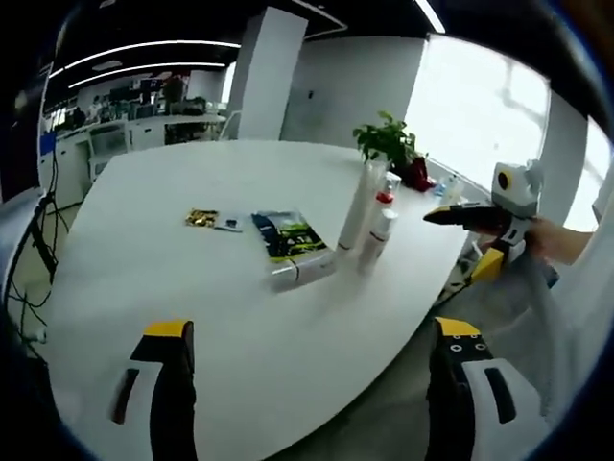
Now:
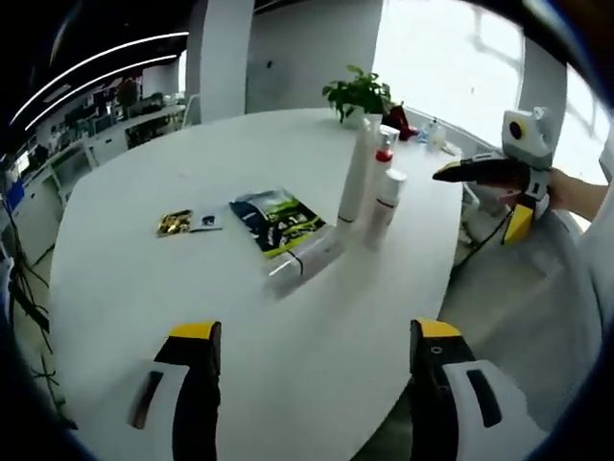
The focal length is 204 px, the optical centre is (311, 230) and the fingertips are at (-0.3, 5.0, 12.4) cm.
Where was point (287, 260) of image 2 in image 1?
[288, 266]
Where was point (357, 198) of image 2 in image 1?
[355, 230]
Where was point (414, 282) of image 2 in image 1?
[393, 306]
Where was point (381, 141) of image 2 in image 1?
[383, 185]
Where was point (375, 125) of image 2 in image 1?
[378, 170]
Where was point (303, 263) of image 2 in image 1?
[300, 270]
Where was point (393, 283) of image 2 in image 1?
[375, 303]
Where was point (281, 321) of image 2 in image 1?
[272, 310]
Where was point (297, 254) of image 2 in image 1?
[298, 264]
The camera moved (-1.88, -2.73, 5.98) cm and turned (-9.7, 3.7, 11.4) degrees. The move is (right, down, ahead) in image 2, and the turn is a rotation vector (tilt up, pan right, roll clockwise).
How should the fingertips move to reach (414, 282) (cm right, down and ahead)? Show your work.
In image 1: (393, 306)
Lens distortion: too large to triangulate
Estimated depth: about 26.1 cm
Right of the camera: about 15.0 cm
Down from the camera: about 7.6 cm
Offset = (right, down, depth) - fingertips = (15.0, 7.6, 26.1) - (-0.3, 5.0, 12.4) = (15.3, 2.6, 13.7) cm
Between the fingers? no
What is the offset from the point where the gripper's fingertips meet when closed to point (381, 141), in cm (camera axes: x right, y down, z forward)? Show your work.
In image 1: (383, 185)
Lens distortion: too large to triangulate
Estimated depth: about 26.4 cm
Right of the camera: about 10.2 cm
Down from the camera: about -12.9 cm
Offset = (right, down, depth) - fingertips = (10.2, -12.9, 26.4) - (-0.3, 5.0, 12.4) = (10.5, -17.9, 14.0) cm
Between the fingers? no
